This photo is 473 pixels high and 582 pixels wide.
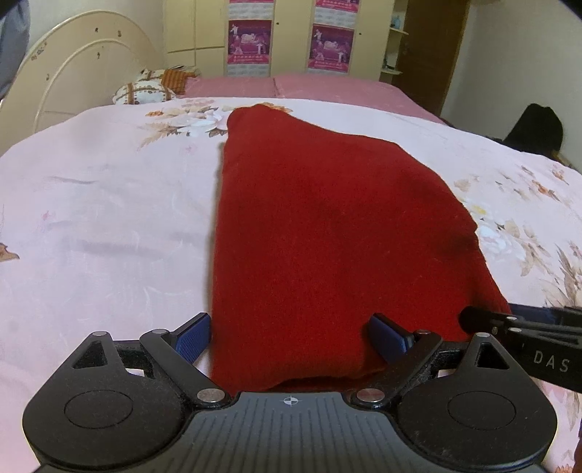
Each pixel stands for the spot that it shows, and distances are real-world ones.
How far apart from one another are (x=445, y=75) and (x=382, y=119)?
3288 millimetres

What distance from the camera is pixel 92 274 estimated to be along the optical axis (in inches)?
6.76

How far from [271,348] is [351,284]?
0.056 metres

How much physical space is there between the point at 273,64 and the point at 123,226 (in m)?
2.490

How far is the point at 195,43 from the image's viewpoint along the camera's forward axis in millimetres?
1774

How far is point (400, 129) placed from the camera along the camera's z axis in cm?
43.4

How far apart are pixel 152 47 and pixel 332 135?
2214mm

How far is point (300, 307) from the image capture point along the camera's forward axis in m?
0.129

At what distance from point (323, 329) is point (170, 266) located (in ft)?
0.412

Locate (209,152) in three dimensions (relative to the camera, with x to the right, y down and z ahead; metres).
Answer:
(-0.101, -0.123, 0.307)

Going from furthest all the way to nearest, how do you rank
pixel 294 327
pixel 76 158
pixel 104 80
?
pixel 104 80
pixel 76 158
pixel 294 327

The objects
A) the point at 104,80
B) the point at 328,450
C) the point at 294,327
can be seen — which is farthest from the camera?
the point at 104,80

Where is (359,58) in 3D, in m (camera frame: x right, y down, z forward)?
(0.631, -1.830, 2.031)

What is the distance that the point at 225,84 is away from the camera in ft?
5.132

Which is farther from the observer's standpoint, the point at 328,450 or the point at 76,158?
the point at 76,158

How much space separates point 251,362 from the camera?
11.5 cm

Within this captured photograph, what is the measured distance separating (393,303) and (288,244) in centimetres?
6.9

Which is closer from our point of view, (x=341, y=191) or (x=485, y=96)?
(x=341, y=191)

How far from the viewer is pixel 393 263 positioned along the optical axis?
15.9cm

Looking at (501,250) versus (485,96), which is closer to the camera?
(501,250)

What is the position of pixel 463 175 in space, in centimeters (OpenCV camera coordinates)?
(26.5, -11.9, 35.0)

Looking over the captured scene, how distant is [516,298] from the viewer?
196mm

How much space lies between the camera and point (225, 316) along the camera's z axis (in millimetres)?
136
